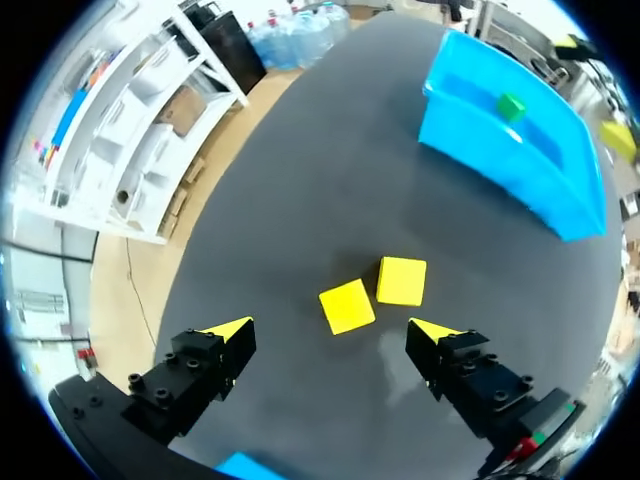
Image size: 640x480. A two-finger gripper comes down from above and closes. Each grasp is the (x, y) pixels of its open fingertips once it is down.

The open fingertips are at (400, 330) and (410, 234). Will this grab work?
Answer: Yes

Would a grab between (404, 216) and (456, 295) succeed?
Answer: No

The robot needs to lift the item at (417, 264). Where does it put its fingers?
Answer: [[396, 311], [403, 251]]

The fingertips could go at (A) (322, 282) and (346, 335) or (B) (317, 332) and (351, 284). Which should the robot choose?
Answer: A

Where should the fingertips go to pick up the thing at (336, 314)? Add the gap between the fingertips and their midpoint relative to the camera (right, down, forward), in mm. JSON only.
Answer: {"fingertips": [[333, 258], [364, 346]], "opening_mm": 75, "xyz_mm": [15, 46, 158]}

